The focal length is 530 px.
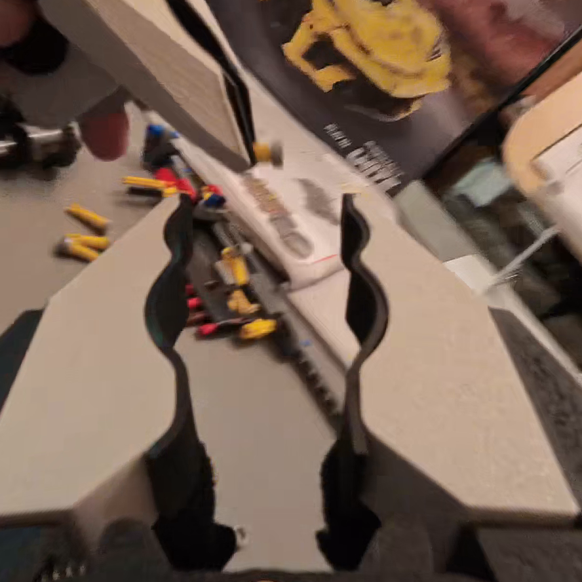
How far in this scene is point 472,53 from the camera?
467mm

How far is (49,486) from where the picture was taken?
0.066 meters

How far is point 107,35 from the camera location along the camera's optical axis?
0.394ft

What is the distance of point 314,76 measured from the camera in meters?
0.525

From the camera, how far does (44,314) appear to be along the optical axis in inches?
3.57

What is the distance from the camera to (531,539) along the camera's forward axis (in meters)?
0.063

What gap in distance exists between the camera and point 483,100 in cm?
47.8

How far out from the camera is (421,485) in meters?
0.068

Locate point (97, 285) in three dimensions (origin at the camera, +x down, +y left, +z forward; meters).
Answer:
(-0.002, 0.036, 0.098)

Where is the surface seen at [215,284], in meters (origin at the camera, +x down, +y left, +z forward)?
(-0.005, 0.041, 0.285)

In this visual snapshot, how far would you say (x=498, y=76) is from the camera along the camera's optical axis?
466 millimetres

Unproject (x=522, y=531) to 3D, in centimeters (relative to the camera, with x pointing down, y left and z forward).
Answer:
(2.7, -2.6, 6.4)
